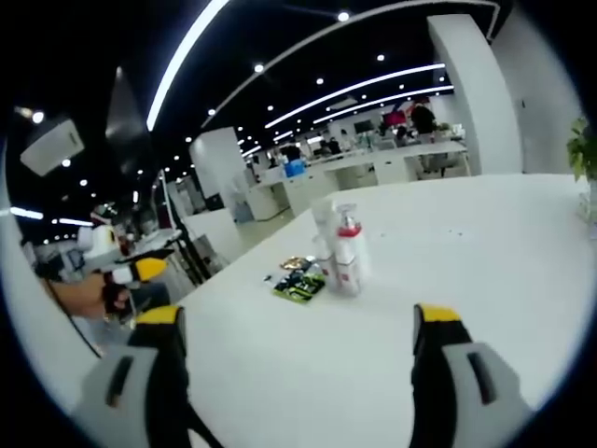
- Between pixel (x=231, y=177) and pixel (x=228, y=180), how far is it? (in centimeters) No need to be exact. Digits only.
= 13
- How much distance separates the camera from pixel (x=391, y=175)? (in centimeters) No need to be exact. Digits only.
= 210
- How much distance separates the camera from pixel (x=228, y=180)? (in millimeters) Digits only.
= 4389
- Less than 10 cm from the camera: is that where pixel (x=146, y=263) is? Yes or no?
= No.
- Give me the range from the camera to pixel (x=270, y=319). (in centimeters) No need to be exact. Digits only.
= 36
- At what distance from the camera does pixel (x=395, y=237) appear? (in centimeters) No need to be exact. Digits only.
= 49
